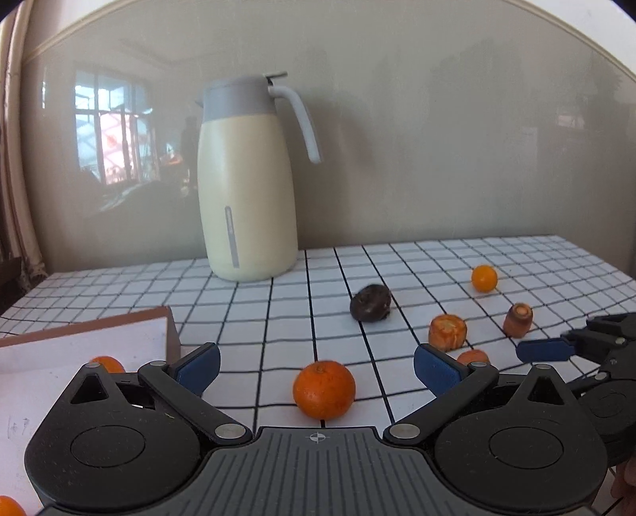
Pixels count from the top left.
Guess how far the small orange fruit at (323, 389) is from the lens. 17.7 cm
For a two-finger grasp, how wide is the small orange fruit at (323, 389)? 4.1 cm
